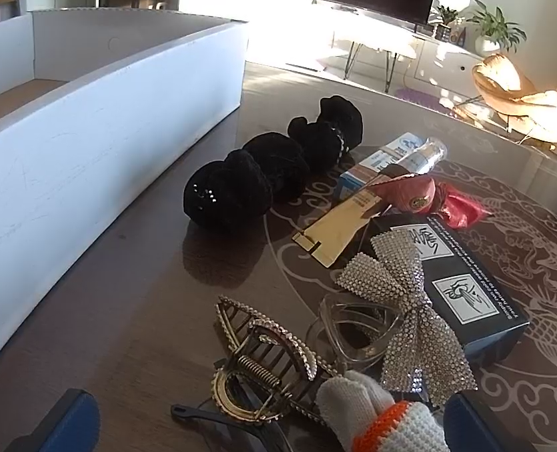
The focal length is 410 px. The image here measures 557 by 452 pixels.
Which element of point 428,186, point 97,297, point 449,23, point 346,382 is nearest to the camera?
point 346,382

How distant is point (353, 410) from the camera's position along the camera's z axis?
0.128m

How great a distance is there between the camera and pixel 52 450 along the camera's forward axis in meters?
0.070

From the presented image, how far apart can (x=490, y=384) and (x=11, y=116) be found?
0.272m

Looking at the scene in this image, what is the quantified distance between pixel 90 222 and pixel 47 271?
0.133ft

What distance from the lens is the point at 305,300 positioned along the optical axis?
214 mm

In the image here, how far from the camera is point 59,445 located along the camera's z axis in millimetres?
73

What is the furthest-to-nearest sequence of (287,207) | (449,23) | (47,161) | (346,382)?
1. (449,23)
2. (287,207)
3. (47,161)
4. (346,382)

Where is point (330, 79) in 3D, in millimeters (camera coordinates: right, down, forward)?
(79, -226, 593)

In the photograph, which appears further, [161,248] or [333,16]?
[333,16]

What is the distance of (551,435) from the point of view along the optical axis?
168 millimetres

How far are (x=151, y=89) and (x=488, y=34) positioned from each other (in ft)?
9.695

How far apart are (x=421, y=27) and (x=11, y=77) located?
2.852 metres

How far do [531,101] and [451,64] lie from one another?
105.4 cm

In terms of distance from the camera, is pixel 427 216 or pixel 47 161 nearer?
pixel 47 161

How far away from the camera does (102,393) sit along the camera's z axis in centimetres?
15.2

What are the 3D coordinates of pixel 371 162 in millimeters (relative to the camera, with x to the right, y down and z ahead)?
(72, -51, 312)

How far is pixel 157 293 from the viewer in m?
0.202

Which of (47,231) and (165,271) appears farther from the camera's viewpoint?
(165,271)

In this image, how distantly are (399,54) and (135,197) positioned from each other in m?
2.780

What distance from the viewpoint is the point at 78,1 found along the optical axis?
3.433m

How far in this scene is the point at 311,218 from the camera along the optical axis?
27.7 cm

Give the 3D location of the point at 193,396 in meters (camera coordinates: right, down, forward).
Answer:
(-0.036, 0.071, 0.159)
